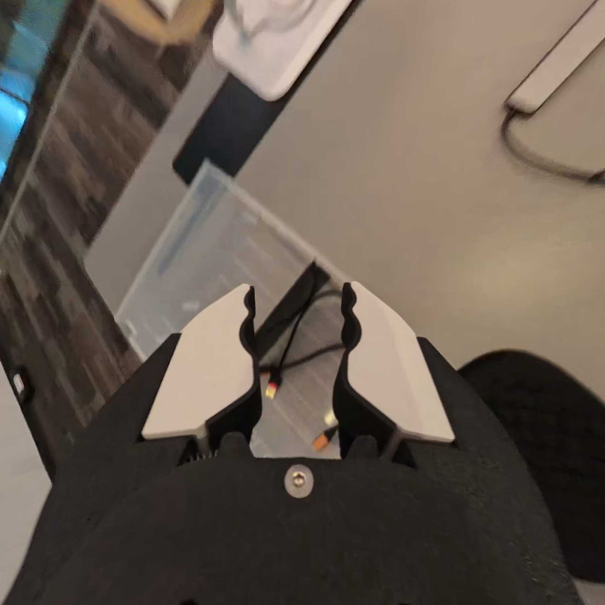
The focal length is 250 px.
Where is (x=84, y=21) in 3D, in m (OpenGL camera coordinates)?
(-1.471, 1.901, -1.716)

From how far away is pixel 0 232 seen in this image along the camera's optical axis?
7.291 feet

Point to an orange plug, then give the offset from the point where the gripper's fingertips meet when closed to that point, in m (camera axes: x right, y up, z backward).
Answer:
(322, 440), offset (0.025, -0.171, -0.155)

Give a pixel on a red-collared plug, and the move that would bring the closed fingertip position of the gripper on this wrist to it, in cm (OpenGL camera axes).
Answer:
(271, 389), offset (-3.9, -12.1, -18.3)

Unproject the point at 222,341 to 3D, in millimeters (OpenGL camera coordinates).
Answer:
(-28, -13, -88)

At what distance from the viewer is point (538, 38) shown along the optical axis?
230mm

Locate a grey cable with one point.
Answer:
(534, 159)

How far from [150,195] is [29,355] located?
2.57m

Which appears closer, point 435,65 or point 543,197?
point 543,197

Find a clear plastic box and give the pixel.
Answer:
(209, 261)

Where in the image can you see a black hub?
(295, 301)

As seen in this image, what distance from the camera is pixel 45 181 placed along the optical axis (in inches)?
75.62

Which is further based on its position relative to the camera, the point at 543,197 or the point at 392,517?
the point at 543,197

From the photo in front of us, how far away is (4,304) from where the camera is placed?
2.20 metres

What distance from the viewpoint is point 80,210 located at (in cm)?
174.4

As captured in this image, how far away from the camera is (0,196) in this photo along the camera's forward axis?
2220 mm

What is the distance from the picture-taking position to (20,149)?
207.1 centimetres

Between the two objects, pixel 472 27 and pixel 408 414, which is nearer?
pixel 408 414

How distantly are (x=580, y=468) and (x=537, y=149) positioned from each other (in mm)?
275

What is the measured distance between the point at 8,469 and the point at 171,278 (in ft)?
8.19

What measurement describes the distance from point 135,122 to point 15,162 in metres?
1.51

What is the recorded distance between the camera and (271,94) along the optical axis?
33.2 centimetres
